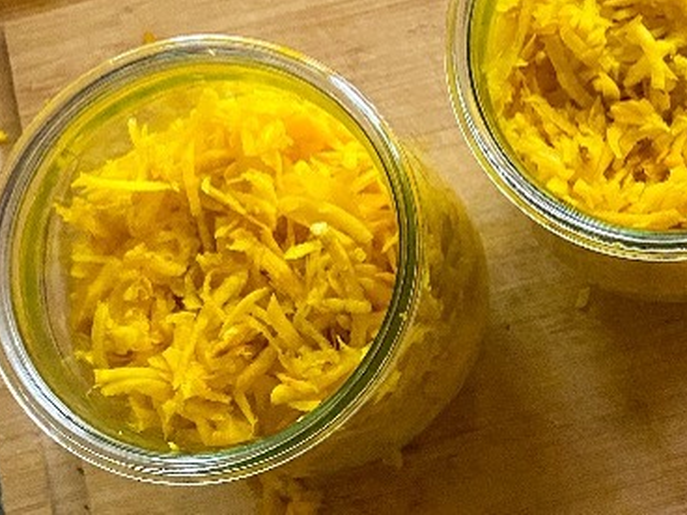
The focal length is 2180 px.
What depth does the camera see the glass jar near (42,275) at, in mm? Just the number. 522
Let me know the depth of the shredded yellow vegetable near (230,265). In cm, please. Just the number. 50.8
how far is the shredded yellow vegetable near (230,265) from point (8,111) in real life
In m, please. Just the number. 0.111
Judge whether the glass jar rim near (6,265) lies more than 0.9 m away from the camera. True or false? false
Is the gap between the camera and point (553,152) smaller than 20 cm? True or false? false
